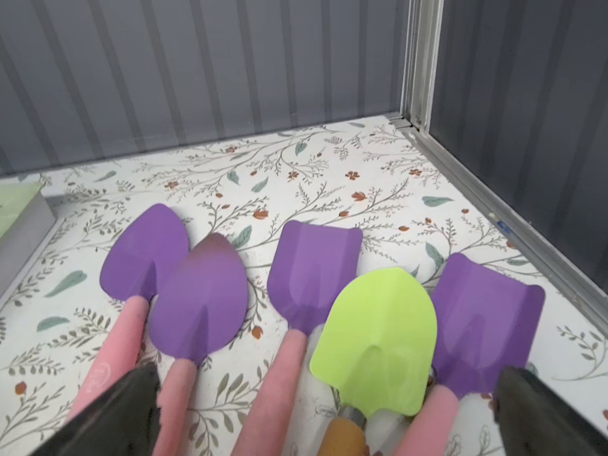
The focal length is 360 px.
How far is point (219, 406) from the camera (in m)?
0.225
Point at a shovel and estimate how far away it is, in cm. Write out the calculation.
Pixel: (374, 350)
Endpoints: (326, 383), (421, 403)
Apparent span = sqrt((421 - 326)^2 + (403 - 383)^2) = 97 px
Physical span: about 5.9 cm
Distance = focal length * physical span / apparent span = 360 * 5.9 / 97 = 21.9 cm
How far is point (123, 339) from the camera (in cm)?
24.5
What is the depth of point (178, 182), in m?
0.434
